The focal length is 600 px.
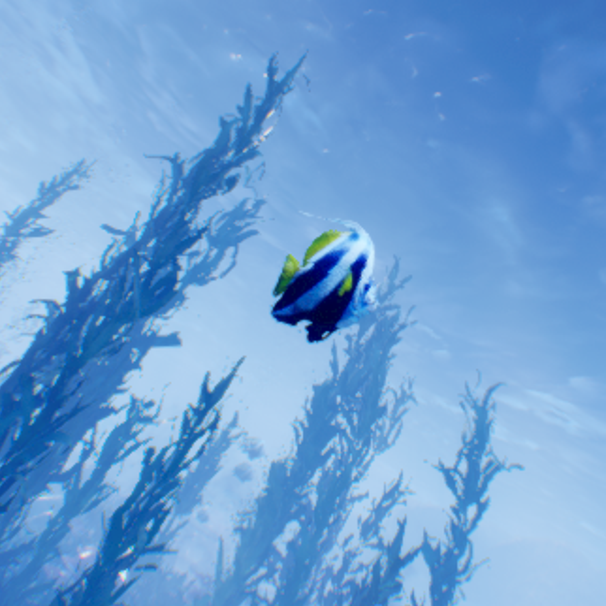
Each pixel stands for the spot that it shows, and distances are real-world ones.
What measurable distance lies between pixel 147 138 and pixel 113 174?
247 inches

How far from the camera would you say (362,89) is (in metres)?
14.0

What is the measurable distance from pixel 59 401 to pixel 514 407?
2497cm

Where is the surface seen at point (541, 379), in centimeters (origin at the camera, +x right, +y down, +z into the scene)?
(951, 292, 2356)

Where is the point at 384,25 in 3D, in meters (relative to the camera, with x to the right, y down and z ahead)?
(1.72, -5.80, 11.80)

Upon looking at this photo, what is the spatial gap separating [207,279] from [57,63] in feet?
46.7

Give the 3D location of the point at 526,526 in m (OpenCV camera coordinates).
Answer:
(19.23, 18.66, 52.31)

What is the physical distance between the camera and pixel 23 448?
6.96 meters

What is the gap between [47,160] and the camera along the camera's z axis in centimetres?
3220

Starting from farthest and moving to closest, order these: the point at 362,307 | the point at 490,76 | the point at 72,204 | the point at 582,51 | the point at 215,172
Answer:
the point at 72,204 > the point at 490,76 > the point at 582,51 > the point at 215,172 > the point at 362,307

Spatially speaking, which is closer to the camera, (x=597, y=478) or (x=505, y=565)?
(x=597, y=478)

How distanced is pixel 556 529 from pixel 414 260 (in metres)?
36.4

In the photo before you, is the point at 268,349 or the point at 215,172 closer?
the point at 215,172

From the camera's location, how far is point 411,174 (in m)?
16.0

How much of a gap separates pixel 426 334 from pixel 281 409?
138 ft

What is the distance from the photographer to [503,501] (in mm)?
48234

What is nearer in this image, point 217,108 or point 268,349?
point 217,108

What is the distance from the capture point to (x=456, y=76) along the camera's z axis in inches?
471

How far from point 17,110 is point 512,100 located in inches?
945

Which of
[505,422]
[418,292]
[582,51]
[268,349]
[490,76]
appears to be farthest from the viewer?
[268,349]

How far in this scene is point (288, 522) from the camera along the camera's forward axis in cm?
3460

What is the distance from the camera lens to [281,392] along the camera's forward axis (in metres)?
56.9

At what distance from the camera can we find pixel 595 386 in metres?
21.6
